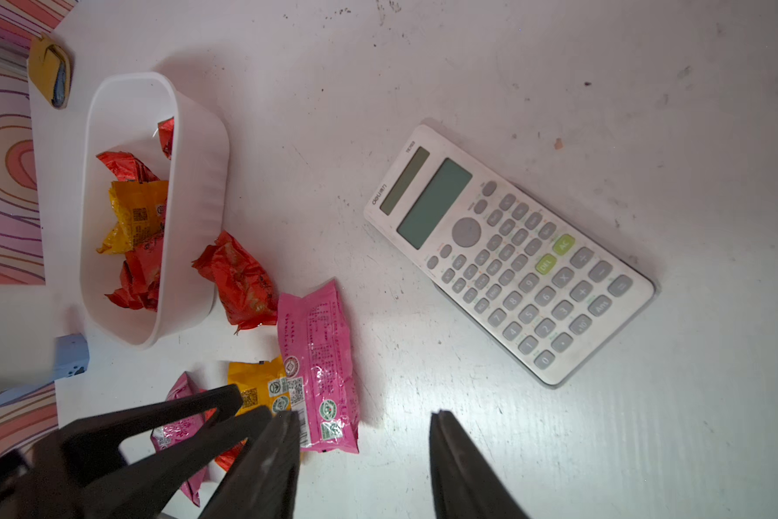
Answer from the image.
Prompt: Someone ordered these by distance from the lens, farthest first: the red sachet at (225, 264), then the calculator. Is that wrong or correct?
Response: correct

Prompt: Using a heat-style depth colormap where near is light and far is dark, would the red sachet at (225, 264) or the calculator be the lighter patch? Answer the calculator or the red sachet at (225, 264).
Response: the calculator

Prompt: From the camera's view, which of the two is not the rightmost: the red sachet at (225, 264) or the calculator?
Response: the red sachet

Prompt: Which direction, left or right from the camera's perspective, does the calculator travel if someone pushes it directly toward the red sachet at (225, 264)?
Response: left

